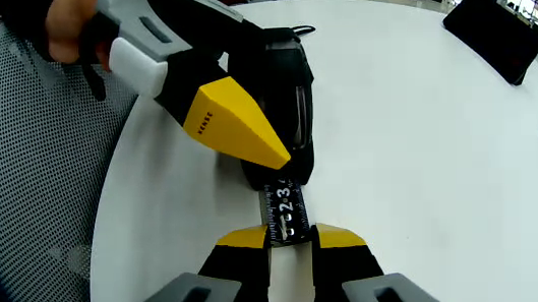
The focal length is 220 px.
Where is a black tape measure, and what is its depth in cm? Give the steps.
Pixel: (282, 199)
Edge pixels: (264, 216), (304, 207)
Apparent span = sqrt((304 - 264)**2 + (216 - 207)**2) = 41 px
Physical span ~ 2.3 cm
Distance from the camera = focal length * physical span / apparent span = 220 * 2.3 / 41 = 12.3 cm
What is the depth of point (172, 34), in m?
0.09
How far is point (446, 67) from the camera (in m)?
0.24
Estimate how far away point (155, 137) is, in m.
0.18
